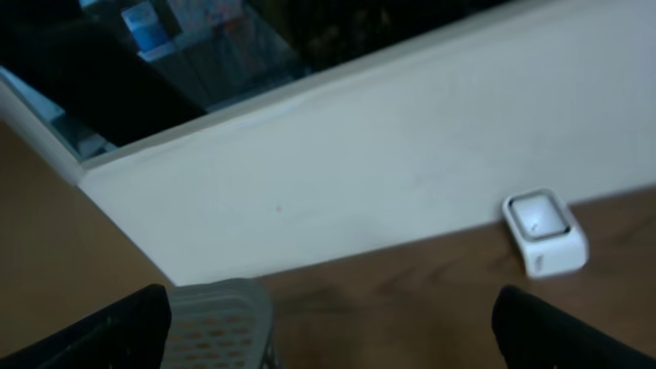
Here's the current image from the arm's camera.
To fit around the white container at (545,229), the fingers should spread 10 cm.
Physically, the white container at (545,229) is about 14 cm in length.
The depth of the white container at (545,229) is 53 cm.
